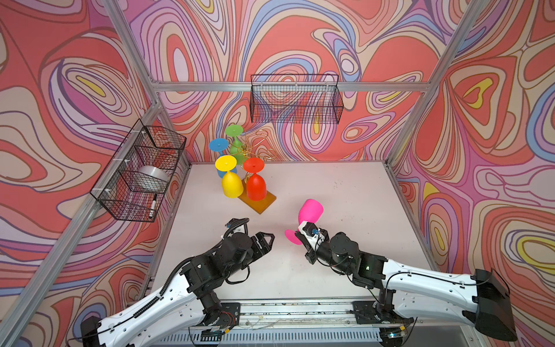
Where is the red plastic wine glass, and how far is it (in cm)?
(256, 189), 85.1 cm
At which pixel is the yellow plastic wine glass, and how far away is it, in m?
(232, 186), 0.828 m
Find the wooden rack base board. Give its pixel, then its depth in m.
(260, 206), 1.027 m
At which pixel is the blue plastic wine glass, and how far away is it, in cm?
(219, 145), 82.4 cm
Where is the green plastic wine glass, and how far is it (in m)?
(236, 149), 0.838 m
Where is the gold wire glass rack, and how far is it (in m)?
(245, 151), 0.838 m
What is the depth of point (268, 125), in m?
1.104
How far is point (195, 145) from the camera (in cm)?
118.3
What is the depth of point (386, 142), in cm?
119.8
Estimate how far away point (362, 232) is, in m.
0.960
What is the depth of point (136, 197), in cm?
76.2
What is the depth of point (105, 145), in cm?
69.4
